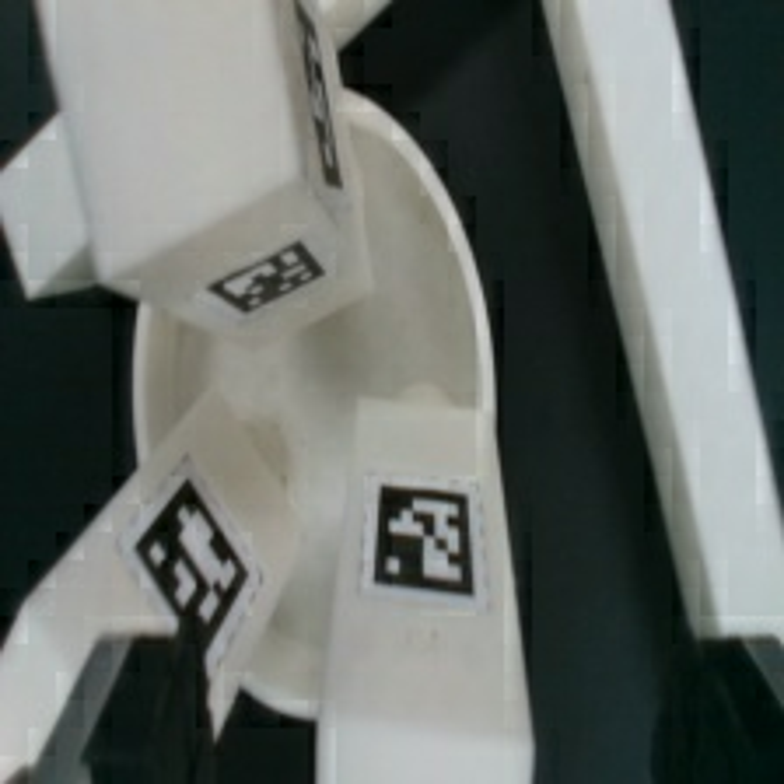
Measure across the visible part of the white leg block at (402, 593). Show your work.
True span ≈ 3.3 cm
Edge pixels: (337, 593), (512, 593)
Apparent span = 512 - 337 = 175 px
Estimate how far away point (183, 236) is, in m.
0.09
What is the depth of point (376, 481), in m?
0.12
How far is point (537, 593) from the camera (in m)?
0.18
